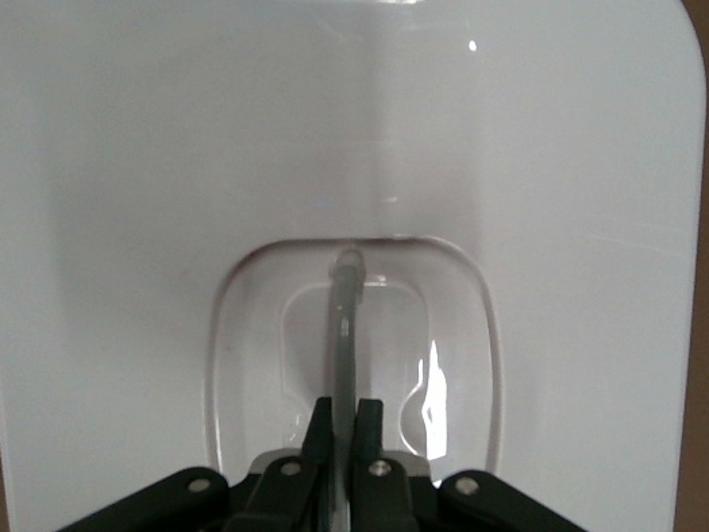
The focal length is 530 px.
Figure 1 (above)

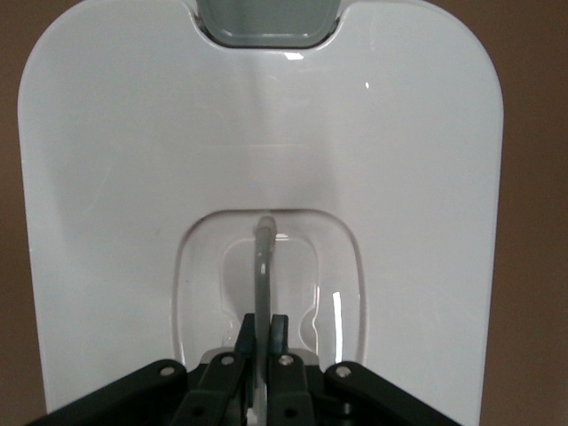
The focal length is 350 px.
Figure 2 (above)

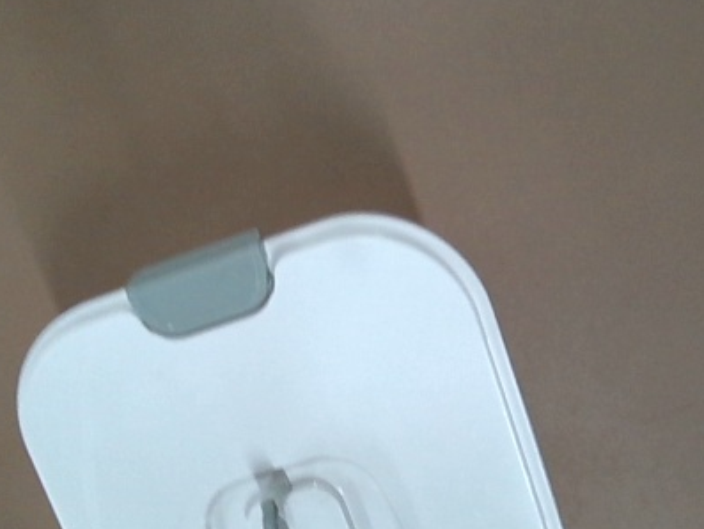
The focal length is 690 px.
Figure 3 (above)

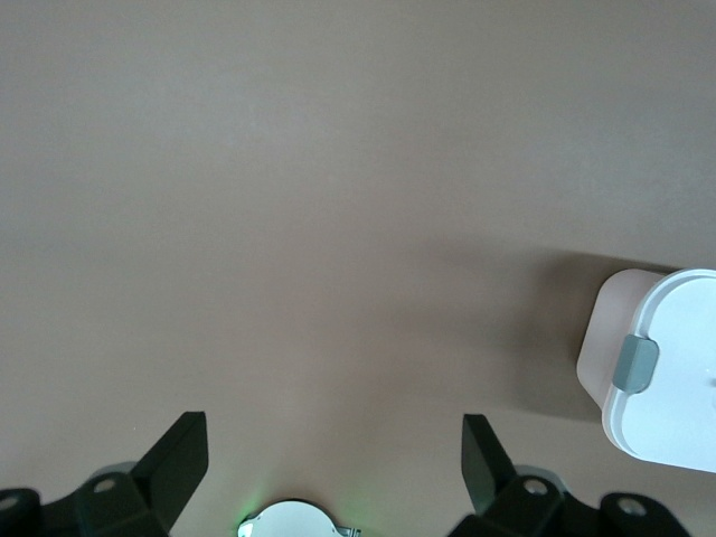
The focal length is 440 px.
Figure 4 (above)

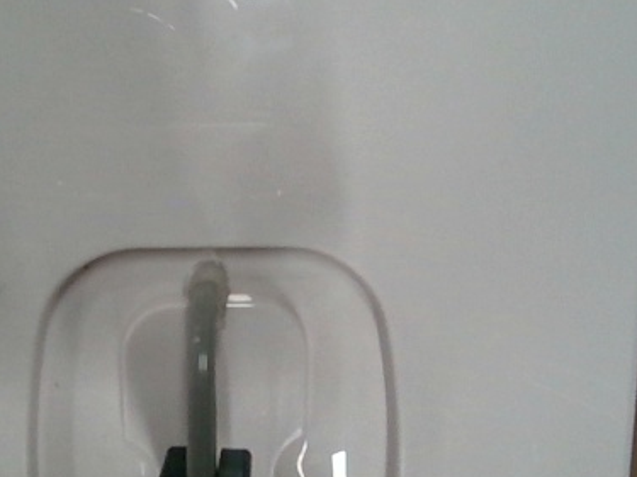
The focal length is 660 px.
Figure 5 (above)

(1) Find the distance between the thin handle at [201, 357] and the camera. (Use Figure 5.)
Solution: roughly 15.6 centimeters
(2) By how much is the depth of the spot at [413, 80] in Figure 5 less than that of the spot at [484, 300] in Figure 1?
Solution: 2.9 centimeters
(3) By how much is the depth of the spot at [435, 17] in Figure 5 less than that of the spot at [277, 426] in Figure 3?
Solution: 15.0 centimeters
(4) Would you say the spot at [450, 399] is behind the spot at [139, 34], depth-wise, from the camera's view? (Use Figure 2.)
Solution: yep
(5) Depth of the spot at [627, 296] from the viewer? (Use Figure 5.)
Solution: roughly 18.1 centimeters
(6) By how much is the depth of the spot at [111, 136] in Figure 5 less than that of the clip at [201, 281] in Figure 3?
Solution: 14.3 centimeters
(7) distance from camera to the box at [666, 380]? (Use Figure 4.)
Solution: roughly 49.4 centimeters
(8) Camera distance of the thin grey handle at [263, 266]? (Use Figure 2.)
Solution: roughly 15.0 centimeters
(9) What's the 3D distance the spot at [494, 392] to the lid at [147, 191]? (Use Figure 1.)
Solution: roughly 14.6 centimeters
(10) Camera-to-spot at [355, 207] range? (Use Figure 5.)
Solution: roughly 16.6 centimeters
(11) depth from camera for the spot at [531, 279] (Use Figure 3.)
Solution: roughly 44.6 centimeters
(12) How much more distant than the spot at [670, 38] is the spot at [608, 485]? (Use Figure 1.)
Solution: roughly 3.8 centimeters
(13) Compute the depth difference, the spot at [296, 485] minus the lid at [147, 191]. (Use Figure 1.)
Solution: roughly -7.0 centimeters
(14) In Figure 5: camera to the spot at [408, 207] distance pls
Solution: roughly 16.8 centimeters
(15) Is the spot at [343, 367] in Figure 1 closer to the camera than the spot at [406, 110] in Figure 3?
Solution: yep
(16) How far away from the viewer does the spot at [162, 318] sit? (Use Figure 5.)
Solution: roughly 16.2 centimeters
